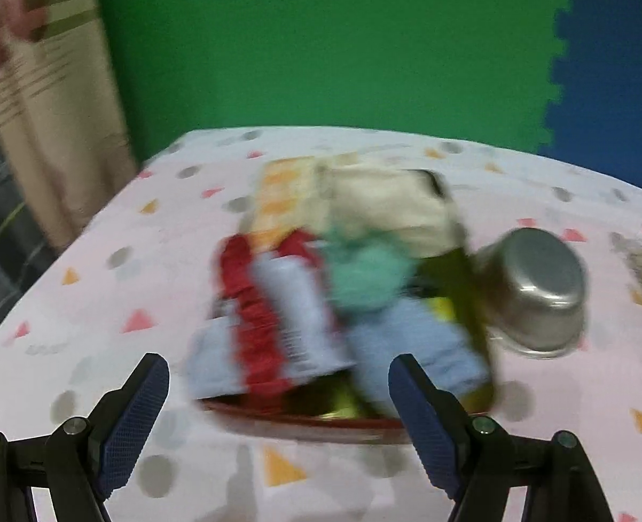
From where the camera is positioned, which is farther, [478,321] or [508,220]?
[508,220]

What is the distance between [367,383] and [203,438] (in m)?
0.119

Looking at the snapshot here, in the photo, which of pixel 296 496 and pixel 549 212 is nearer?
pixel 296 496

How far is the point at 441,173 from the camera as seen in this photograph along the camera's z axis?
38.4cm

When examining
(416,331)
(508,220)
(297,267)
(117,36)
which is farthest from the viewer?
(117,36)

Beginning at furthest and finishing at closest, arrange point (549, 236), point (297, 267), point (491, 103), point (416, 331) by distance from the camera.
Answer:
point (491, 103), point (549, 236), point (297, 267), point (416, 331)

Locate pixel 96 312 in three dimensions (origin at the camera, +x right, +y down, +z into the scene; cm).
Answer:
(-21.8, 5.0, 26.5)

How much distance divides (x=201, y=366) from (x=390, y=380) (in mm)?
103

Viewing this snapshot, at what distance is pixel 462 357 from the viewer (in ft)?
0.517

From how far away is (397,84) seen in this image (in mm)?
422

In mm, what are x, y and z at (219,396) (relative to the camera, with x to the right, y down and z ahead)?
(-54, 75, 164)

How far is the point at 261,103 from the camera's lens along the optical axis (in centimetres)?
49.8

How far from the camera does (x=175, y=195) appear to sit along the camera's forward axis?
397 millimetres

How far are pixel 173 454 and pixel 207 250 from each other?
0.653 feet

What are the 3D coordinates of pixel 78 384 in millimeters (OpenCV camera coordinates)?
(-203, 106, 210)

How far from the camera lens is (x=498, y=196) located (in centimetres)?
34.8

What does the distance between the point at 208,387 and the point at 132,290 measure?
0.182 meters

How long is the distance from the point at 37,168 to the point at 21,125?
3.01 inches

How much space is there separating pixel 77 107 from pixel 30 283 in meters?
0.436

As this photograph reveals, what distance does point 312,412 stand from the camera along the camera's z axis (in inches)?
6.13

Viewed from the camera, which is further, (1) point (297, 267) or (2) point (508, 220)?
(2) point (508, 220)

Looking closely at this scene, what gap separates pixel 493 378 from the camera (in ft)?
0.519

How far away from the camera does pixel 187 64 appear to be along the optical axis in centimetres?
47.5
